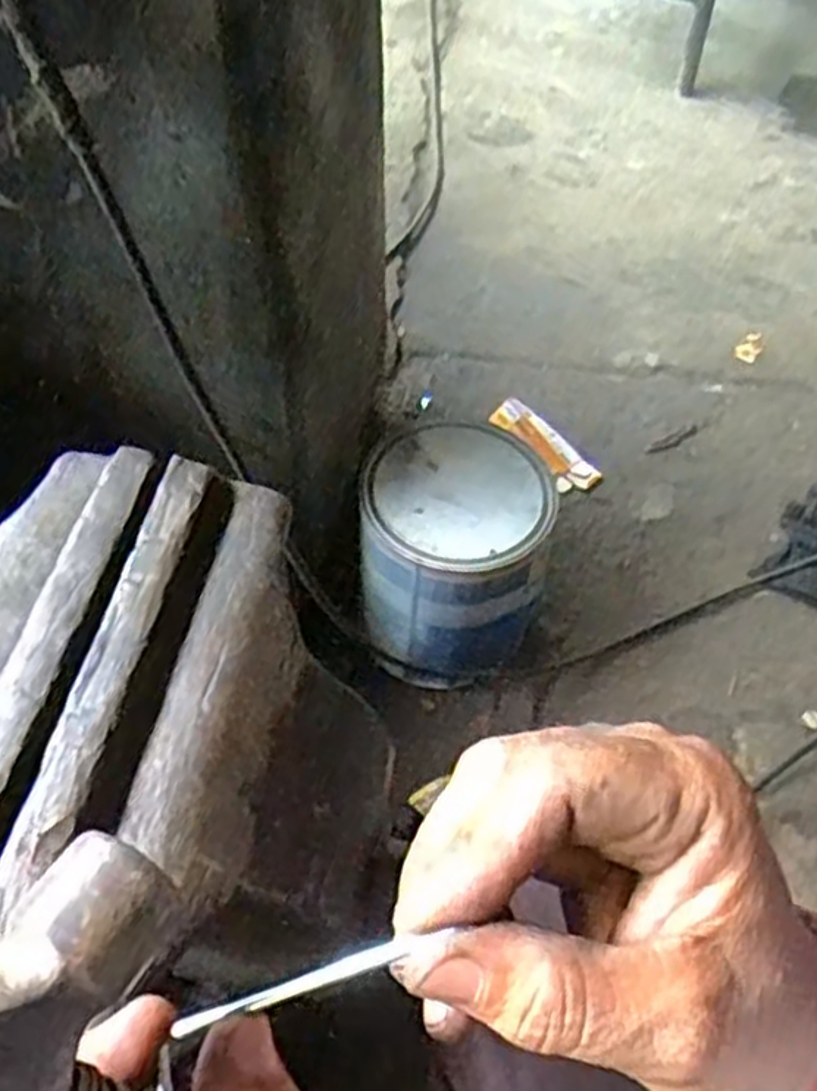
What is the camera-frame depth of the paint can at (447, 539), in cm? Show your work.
Edge pixels: (451, 420), (451, 687)
Real size across the line of sight ≈ 24.0 cm
Apparent size = 687 - 420 = 267 px
Focal length ≈ 980 px
Distance from the camera = focal length · real size / apparent size = 980 · 24.0 / 267 = 88.1 cm
